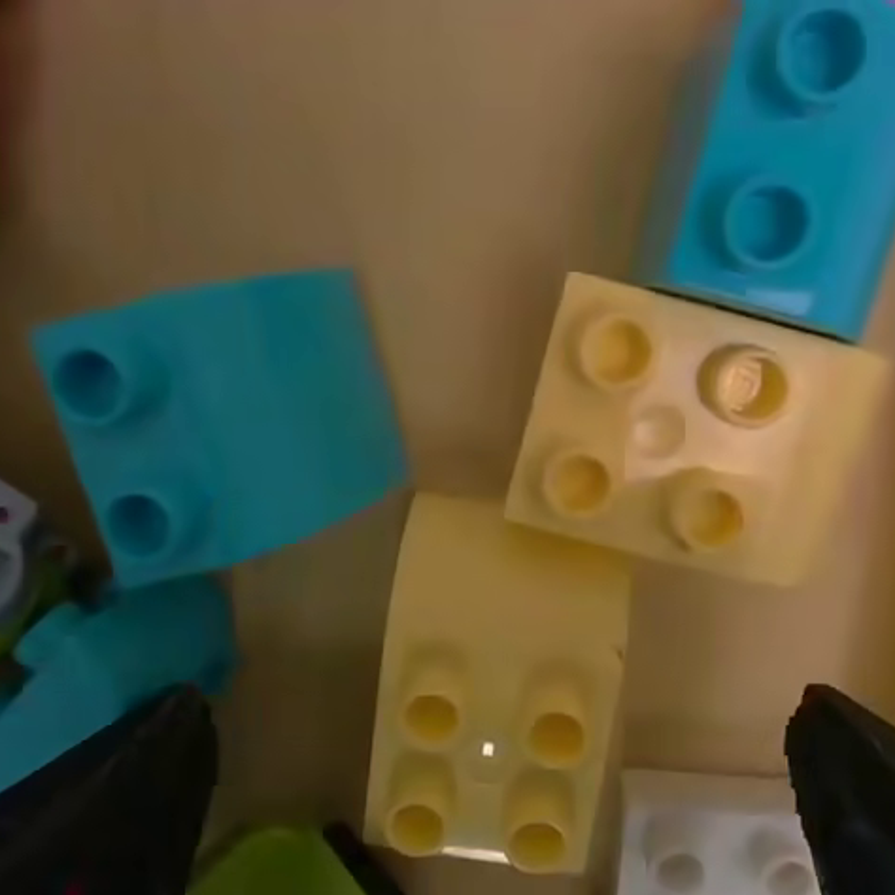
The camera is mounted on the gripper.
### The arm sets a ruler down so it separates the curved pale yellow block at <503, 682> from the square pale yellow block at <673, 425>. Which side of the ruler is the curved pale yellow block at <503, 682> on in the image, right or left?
left

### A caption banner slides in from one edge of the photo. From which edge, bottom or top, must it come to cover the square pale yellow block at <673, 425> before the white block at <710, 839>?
top

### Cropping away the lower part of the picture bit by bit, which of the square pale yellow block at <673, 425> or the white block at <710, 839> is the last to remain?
the square pale yellow block

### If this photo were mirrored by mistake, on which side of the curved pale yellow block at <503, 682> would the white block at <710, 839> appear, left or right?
left

